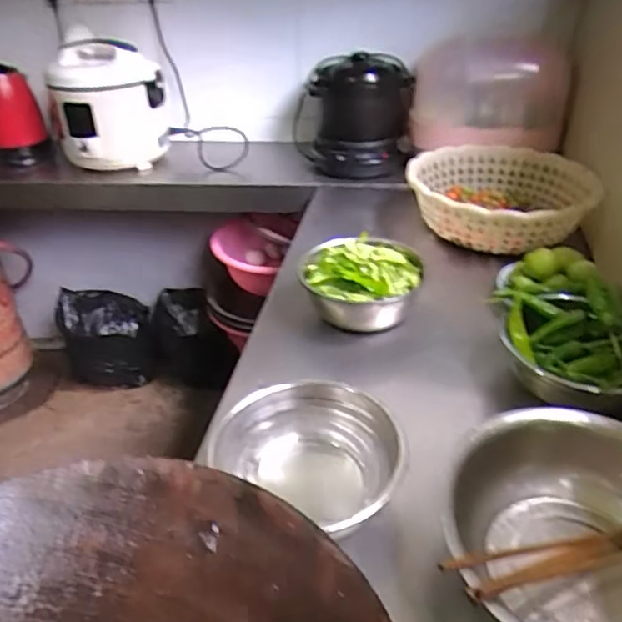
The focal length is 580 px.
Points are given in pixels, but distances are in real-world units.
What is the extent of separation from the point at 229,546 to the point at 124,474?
0.09 meters

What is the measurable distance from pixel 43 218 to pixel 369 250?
965 mm

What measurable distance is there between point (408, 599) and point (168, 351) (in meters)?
1.30

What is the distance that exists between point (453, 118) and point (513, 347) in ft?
2.63

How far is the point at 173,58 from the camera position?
1.68 meters

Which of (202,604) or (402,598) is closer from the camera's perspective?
(202,604)

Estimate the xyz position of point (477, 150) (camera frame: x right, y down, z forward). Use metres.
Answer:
(0.346, -0.334, 1.204)

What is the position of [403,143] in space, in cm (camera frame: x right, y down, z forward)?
(21.5, -39.0, 135.0)

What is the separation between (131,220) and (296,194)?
0.46 m

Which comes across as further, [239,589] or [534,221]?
[534,221]

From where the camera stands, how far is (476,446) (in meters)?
0.56

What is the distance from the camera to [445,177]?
1.19 m

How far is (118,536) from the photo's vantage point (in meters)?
0.35

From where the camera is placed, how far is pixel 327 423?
2.050 ft

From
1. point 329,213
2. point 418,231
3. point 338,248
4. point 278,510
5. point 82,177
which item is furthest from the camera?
point 82,177

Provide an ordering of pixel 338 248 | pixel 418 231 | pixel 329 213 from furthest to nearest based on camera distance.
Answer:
pixel 329 213 > pixel 418 231 > pixel 338 248

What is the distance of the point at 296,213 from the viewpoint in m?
1.35

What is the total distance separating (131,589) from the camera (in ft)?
1.10

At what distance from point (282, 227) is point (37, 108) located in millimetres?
669

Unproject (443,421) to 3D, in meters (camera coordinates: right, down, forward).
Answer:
(0.166, 0.139, 0.726)

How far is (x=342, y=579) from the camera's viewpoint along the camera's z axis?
0.43 meters

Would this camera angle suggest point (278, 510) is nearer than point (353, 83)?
Yes

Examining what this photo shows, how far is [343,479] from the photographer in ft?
2.03
